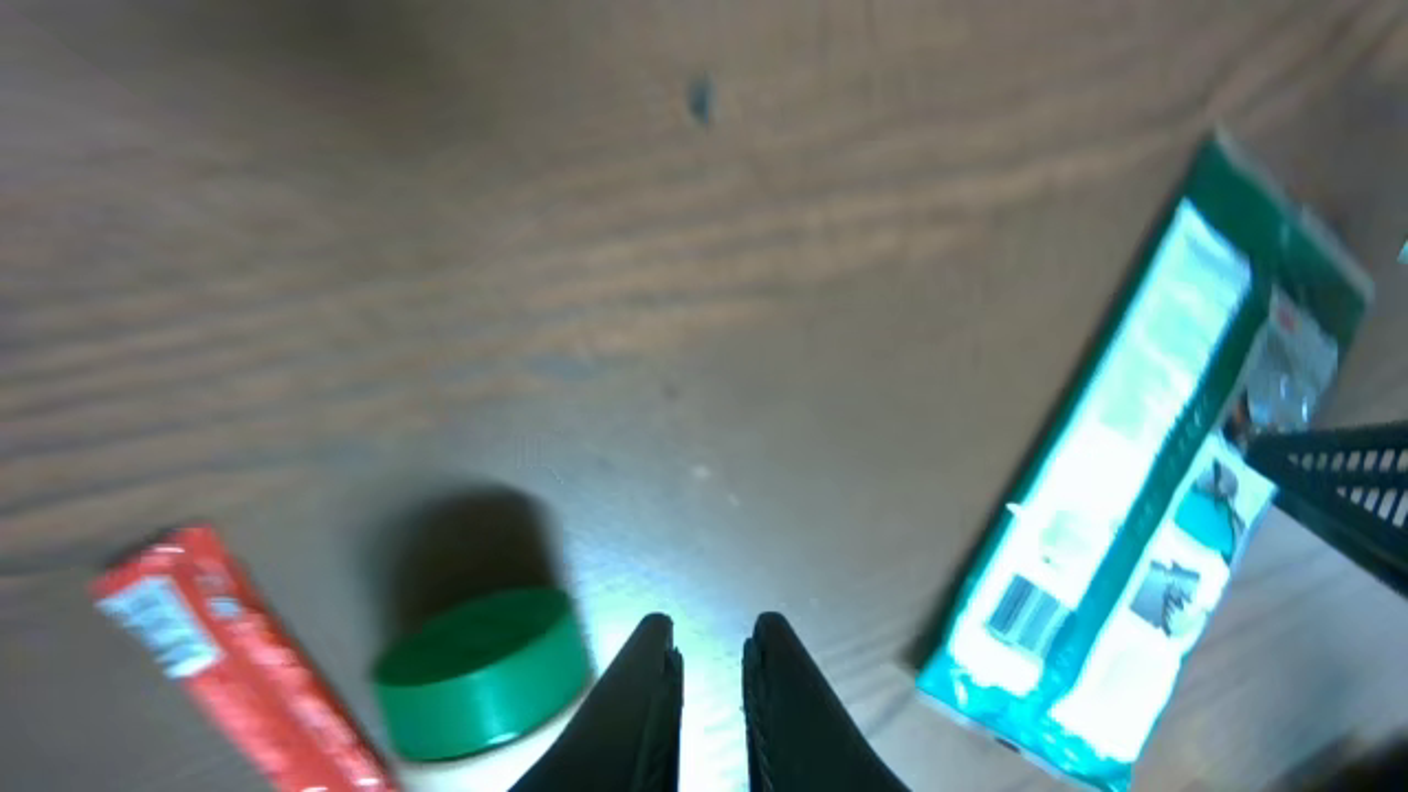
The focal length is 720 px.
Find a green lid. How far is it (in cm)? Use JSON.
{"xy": [476, 680], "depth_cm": 20.2}
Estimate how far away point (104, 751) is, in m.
0.231
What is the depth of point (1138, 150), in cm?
33.8
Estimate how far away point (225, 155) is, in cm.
23.1
